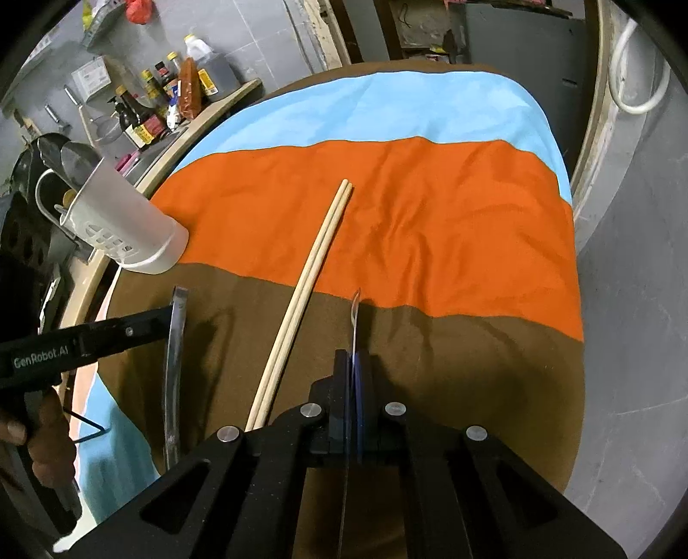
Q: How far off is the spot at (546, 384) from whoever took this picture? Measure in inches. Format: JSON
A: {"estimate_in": 3.9}
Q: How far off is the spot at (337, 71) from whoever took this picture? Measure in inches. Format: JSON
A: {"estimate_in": 11.9}
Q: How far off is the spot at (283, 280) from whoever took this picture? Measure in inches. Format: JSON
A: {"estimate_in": 6.7}
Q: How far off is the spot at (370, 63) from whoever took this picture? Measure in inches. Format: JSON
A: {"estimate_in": 11.2}
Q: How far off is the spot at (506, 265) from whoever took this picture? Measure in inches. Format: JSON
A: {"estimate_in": 5.4}
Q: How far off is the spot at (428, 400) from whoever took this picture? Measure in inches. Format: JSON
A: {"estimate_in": 4.5}
